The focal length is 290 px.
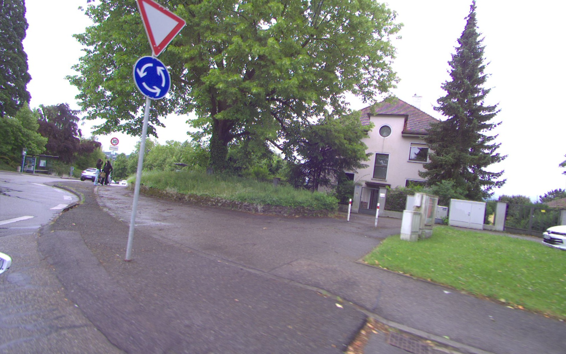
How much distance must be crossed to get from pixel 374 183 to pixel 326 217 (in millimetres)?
12941

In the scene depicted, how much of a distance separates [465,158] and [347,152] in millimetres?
7590

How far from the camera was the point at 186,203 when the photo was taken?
518 inches

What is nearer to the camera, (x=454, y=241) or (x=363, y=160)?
(x=454, y=241)

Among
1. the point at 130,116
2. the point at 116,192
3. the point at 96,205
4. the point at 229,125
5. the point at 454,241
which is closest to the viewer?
the point at 454,241

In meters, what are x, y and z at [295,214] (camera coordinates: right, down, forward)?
(0.49, 1.17, 12.22)

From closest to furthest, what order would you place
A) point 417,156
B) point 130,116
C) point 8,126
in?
point 130,116 → point 417,156 → point 8,126

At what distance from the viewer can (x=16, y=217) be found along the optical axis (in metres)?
6.96

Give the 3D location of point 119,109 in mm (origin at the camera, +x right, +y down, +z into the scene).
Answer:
(-7951, -3498, 14059)

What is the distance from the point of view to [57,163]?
4843cm

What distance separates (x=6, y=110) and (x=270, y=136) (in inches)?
2144

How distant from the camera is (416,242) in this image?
28.2 ft

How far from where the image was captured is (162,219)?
8.89 metres

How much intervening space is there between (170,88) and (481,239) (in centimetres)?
1126

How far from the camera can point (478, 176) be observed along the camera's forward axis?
57.3 feet

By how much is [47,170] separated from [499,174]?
57760 millimetres

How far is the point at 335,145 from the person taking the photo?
58.7 feet

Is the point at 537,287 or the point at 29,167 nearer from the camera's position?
the point at 537,287

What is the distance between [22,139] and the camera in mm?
39284

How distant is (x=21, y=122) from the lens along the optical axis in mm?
40060

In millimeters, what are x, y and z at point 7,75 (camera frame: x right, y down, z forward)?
(-42252, -16080, 44400)

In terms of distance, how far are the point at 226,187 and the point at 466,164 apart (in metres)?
15.2

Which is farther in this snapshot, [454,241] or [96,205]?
[96,205]
